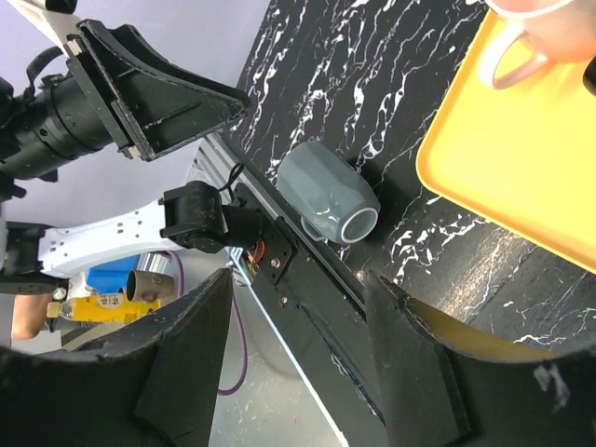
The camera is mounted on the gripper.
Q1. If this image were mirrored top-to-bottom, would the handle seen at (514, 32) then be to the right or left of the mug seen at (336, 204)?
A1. right

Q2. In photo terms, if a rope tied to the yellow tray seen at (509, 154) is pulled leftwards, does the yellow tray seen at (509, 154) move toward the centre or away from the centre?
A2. toward the centre

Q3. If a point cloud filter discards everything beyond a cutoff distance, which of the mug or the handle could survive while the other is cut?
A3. the handle

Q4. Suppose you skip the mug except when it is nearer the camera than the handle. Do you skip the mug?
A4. yes

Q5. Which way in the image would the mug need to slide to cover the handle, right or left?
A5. right

